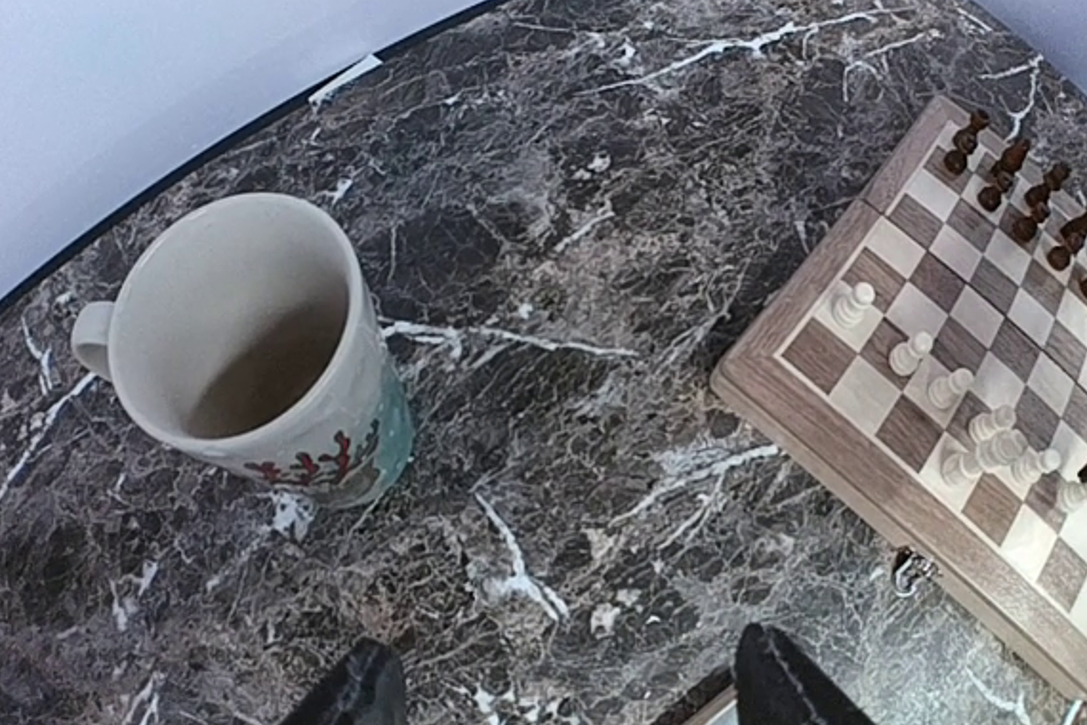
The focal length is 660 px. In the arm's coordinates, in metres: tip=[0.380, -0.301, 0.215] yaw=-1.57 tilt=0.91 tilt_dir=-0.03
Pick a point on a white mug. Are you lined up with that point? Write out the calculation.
White mug: pixel (239, 346)
Going straight down, the gripper lands at: (557, 651)
Gap right in the picture ≈ -0.138 m
Gap up in the picture ≈ 0.120 m
Picture right, in the arm's axes = (cos(yaw), sin(yaw)) = (cos(-1.57), sin(-1.57)) = (0.001, -1.000)
Picture up, in the arm's axes = (-sin(yaw), cos(yaw)) = (1.000, 0.001)
Move = gap right × picture right + gap up × picture up = -0.138 × (0.001, -1.000) + 0.120 × (1.000, 0.001) = (0.120, 0.138) m
Target = tip + move = (0.380, -0.301) + (0.120, 0.138) = (0.500, -0.163) m
Length of the move = √(0.120² + 0.138²) = 0.183 m
Lined up (within 0.02 m)? 0.183 ≥ 0.02, so no
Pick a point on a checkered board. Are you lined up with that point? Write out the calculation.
Checkered board: pixel (1049, 352)
Going straight down, the gripper lands at: (557, 651)
Gap right in the picture ≈ 0.286 m
Gap up in the picture ≈ 0.128 m
Picture right, in the arm's axes = (cos(yaw), sin(yaw)) = (cos(-1.57), sin(-1.57)) = (0.001, -1.000)
Picture up, in the arm's axes = (-sin(yaw), cos(yaw)) = (1.000, 0.001)
Move = gap right × picture right + gap up × picture up = 0.286 × (0.001, -1.000) + 0.128 × (1.000, 0.001) = (0.128, -0.286) m
Target = tip + move = (0.380, -0.301) + (0.128, -0.286) = (0.508, -0.587) m
Length of the move = √(0.128² + (-0.286)²) = 0.313 m
Lined up (within 0.02 m)? 0.313 ≥ 0.02, so no
